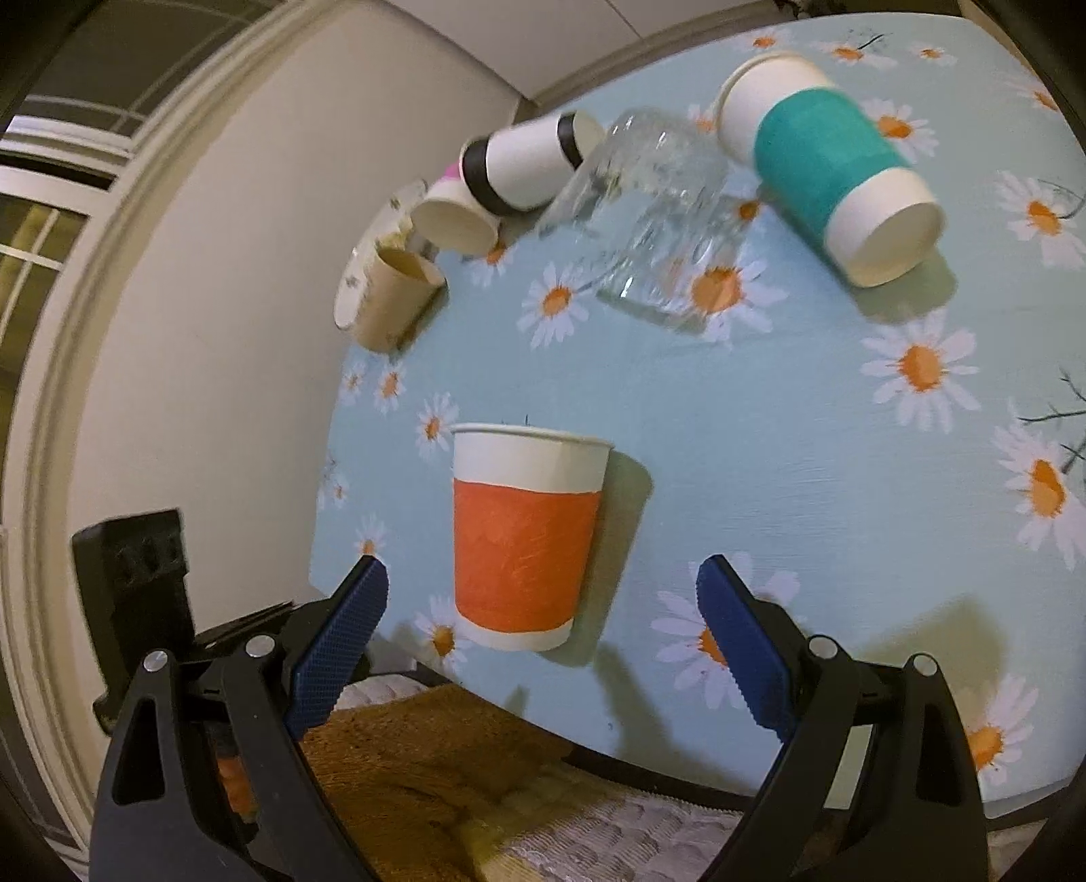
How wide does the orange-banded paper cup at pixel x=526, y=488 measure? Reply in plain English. 5.7 centimetres, roughly.
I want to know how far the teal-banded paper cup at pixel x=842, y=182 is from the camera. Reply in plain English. Depth: 9.1 centimetres.
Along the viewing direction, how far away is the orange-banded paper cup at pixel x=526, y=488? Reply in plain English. The depth is 15.4 centimetres.
